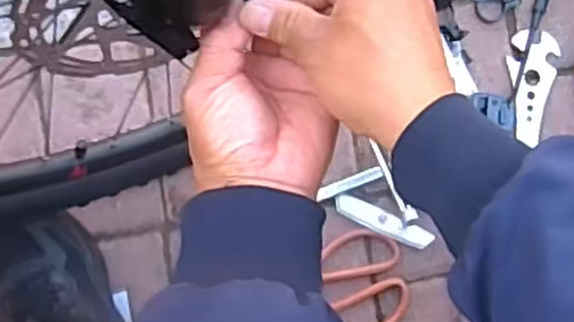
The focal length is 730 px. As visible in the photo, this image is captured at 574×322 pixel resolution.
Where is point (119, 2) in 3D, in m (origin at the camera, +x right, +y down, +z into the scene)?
(-0.085, -0.083, 0.397)

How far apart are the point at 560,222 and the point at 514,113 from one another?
1.613 ft

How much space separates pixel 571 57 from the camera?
0.78 m

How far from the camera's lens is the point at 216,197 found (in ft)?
1.37

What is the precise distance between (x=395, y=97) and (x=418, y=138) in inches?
0.95

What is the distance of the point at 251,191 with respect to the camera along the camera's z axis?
1.371 feet

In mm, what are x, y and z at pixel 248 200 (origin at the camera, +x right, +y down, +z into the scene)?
(-19, 21, 415)

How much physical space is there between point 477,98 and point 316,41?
431 millimetres

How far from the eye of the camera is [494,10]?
0.79 metres

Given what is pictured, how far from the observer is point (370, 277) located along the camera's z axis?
0.79m

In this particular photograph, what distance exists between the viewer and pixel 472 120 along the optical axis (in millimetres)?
361

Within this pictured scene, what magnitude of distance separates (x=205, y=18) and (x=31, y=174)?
322mm

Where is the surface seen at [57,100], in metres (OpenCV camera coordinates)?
(-0.215, -0.061, 0.759)

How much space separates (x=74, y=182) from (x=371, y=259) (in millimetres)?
302

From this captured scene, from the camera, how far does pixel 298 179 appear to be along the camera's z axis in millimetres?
425

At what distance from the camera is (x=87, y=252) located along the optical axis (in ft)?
2.43

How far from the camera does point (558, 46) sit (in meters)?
0.78
